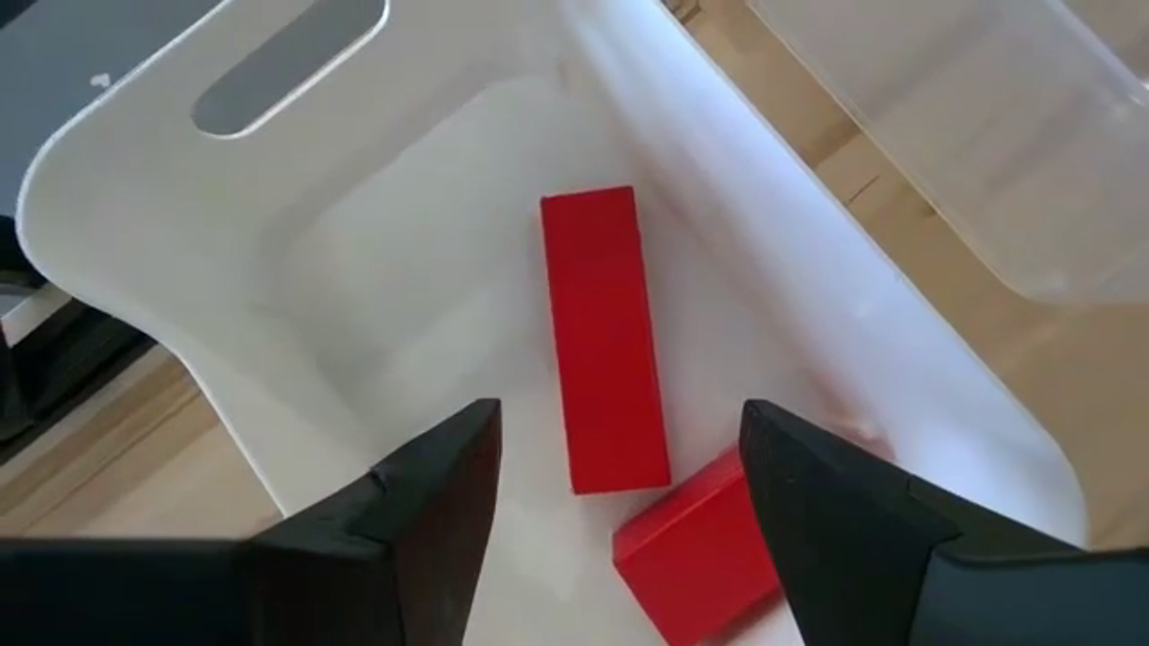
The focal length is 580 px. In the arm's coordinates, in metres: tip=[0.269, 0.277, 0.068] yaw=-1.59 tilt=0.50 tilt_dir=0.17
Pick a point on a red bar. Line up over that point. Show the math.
Red bar: pixel (602, 336)
Going straight down, the gripper lands at: (636, 424)
Error right in the picture ≈ -0.010 m
Error up in the picture ≈ 0.027 m
Picture right, in the arm's axes = (cos(yaw), sin(yaw)) = (cos(-1.59), sin(-1.59)) = (-0.019, -1.000)
Picture up, in the arm's axes = (-sin(yaw), cos(yaw)) = (1.000, -0.019)
Move = error right * picture right + error up * picture up = -0.010 * (-0.019, -1.000) + 0.027 * (1.000, -0.019) = (0.027, 0.009) m
New position = tip + move = (0.269, 0.277) + (0.027, 0.009) = (0.296, 0.286) m
Distance to move = sqrt(0.027^2 + 0.009^2) = 0.028 m
Lined up before the move (within 0.02 m)? 0.028 >= 0.02, so no
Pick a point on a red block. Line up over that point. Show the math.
Red block: pixel (692, 542)
Going straight down, the gripper lands at: (636, 424)
Error right in the picture ≈ 0.015 m
Error up in the picture ≈ -0.032 m
Picture right, in the arm's axes = (cos(yaw), sin(yaw)) = (cos(-1.59), sin(-1.59)) = (-0.019, -1.000)
Picture up, in the arm's axes = (-sin(yaw), cos(yaw)) = (1.000, -0.019)
Move = error right * picture right + error up * picture up = 0.015 * (-0.019, -1.000) + (-0.032) * (1.000, -0.019) = (-0.032, -0.014) m
New position = tip + move = (0.269, 0.277) + (-0.032, -0.014) = (0.237, 0.263) m
Distance to move = sqrt((-0.032)^2 + (-0.014)^2) = 0.035 m
Lined up before the move (within 0.02 m)? 0.035 >= 0.02, so no
